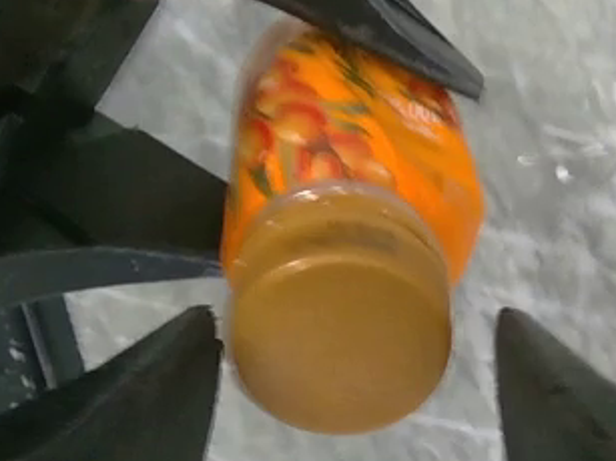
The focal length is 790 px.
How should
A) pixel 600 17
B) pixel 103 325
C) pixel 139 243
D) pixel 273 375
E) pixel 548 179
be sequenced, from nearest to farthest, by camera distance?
pixel 273 375
pixel 139 243
pixel 600 17
pixel 548 179
pixel 103 325

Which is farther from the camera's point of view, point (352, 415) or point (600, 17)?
point (600, 17)

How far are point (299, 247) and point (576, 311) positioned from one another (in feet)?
0.915

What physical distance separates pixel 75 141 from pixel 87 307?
22.3 cm

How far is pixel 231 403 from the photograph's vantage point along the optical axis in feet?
1.375

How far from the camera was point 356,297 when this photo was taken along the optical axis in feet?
0.426

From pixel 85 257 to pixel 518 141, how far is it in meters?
0.233

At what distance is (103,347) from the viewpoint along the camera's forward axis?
0.422 metres

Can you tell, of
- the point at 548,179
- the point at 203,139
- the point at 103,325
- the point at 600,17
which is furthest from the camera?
the point at 103,325

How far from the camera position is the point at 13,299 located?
0.173 meters

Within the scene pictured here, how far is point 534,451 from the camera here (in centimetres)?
10.4

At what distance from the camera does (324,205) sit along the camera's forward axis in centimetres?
13.8

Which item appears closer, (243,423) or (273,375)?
(273,375)

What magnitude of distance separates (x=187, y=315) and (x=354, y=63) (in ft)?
0.223

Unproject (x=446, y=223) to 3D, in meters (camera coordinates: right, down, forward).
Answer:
(0.029, -0.001, 0.161)

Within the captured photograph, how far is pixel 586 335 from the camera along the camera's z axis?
0.375 m

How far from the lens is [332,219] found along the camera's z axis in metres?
0.134

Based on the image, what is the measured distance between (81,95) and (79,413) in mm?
125

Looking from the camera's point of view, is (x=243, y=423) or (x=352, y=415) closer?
(x=352, y=415)

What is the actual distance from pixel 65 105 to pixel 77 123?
1.5 cm

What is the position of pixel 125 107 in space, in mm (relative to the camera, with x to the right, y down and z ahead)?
(-86, -58, 383)

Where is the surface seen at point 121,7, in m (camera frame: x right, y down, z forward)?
(-0.043, -0.052, 0.189)

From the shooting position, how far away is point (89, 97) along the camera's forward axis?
210 mm
